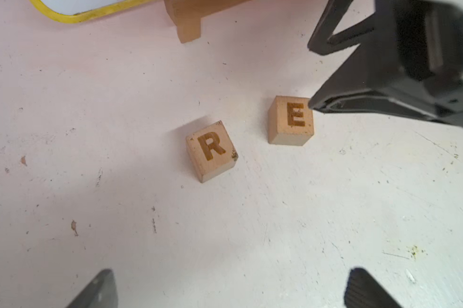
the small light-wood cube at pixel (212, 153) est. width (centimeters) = 3
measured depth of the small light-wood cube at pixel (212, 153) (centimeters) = 23
